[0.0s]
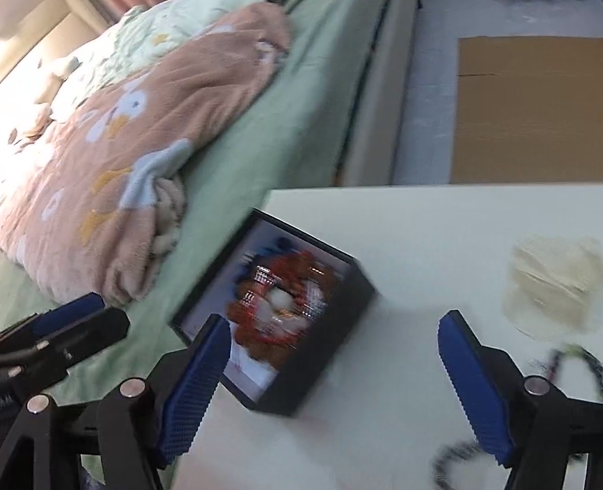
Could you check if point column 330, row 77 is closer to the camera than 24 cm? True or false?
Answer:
false
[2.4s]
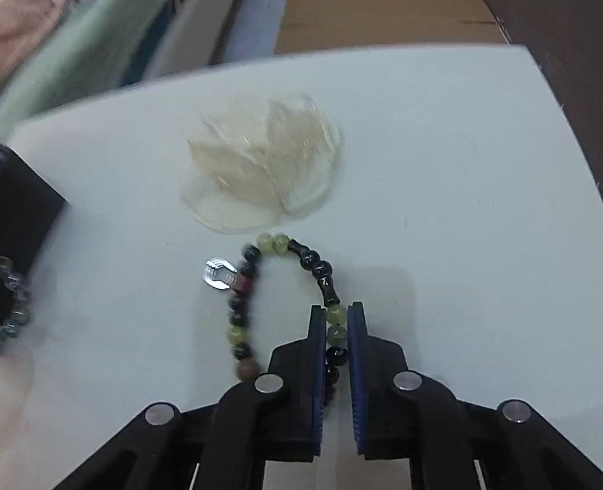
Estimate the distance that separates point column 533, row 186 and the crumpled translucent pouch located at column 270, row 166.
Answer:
~12.3 cm
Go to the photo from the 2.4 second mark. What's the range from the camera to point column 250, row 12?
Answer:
~103.2 cm
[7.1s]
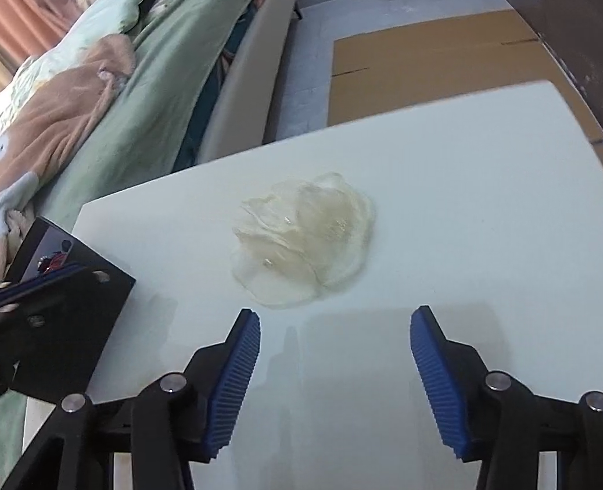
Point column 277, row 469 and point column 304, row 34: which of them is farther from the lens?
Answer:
point column 304, row 34
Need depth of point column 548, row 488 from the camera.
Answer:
~9.0 cm
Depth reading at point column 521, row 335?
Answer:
~12.7 cm
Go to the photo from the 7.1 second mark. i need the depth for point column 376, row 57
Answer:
~100.4 cm
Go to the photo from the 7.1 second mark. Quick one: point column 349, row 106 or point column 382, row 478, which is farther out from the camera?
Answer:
point column 349, row 106
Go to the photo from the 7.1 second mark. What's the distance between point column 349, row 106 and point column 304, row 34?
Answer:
~59.6 cm
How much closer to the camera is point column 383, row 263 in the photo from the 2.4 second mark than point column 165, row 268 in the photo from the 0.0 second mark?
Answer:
25.0 cm
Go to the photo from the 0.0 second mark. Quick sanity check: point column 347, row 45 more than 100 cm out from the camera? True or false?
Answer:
false
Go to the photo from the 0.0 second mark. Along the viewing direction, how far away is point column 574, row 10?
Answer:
~85.6 cm
